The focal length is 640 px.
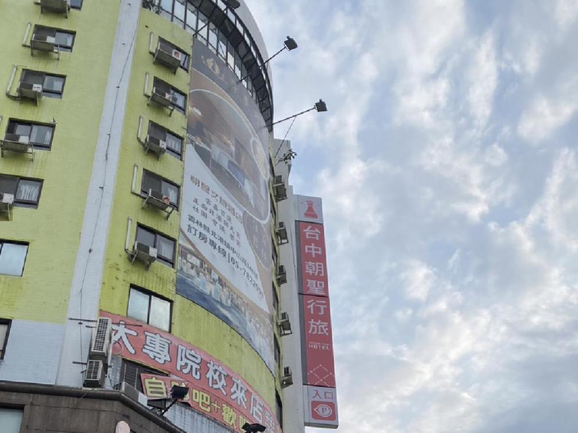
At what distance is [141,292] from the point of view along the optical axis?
24.3 meters

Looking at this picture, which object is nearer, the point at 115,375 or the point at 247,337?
the point at 115,375

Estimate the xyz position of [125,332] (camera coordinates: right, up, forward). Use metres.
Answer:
(-5.83, -4.15, 22.74)

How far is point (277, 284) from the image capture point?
37933mm

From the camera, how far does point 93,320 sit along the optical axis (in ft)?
72.0

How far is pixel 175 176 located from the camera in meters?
28.6

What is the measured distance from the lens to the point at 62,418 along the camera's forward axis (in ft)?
61.9

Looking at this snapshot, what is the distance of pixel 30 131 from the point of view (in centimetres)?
2640

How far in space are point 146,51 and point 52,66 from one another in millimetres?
4853

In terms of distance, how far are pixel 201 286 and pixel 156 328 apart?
11.3ft

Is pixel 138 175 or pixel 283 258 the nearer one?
pixel 138 175

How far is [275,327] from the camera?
3456 cm

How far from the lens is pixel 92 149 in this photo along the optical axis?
86.3ft

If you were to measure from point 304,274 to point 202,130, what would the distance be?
547 inches

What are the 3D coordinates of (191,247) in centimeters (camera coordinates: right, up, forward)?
(-418, -134, 2725)

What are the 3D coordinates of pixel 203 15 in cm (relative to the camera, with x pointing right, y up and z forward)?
(-490, 1156, 3671)

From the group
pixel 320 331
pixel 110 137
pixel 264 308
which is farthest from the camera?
pixel 320 331

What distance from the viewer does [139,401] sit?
20.7 metres

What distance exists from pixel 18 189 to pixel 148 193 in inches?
201

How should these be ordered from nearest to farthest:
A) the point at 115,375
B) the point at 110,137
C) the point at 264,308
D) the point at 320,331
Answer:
the point at 115,375
the point at 110,137
the point at 264,308
the point at 320,331

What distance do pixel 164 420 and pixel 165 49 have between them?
18716 millimetres

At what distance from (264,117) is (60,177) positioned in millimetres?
20138

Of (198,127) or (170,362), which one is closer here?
(170,362)
